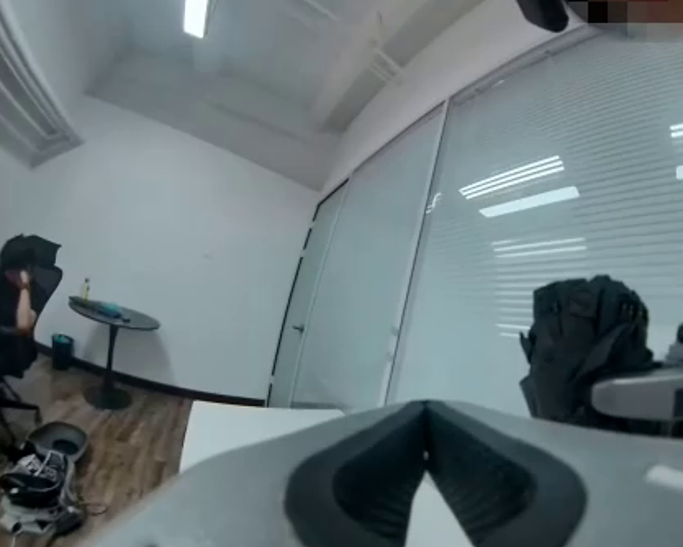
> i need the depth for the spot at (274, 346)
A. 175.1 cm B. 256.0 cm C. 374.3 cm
B
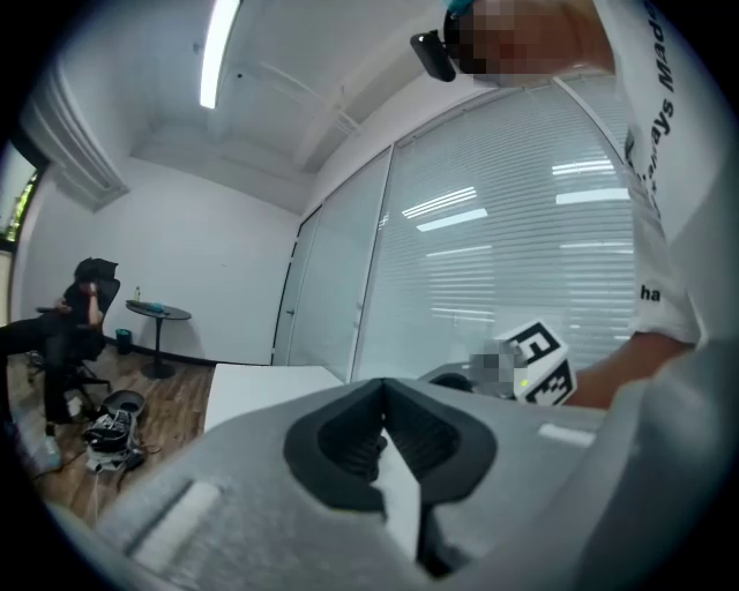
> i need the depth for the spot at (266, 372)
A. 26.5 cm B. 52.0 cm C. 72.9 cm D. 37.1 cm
C
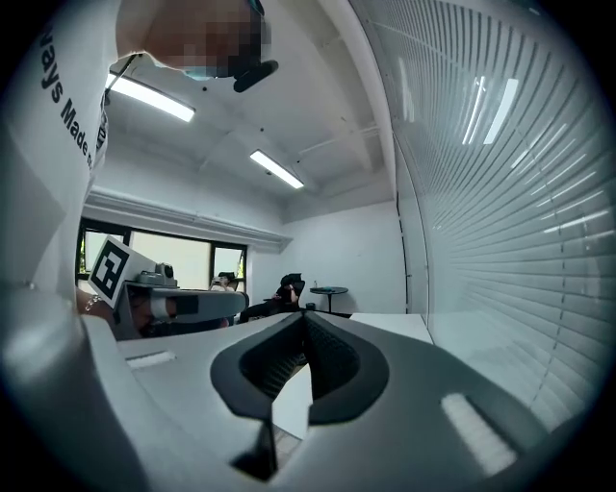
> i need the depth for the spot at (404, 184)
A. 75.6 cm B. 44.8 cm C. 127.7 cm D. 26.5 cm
C
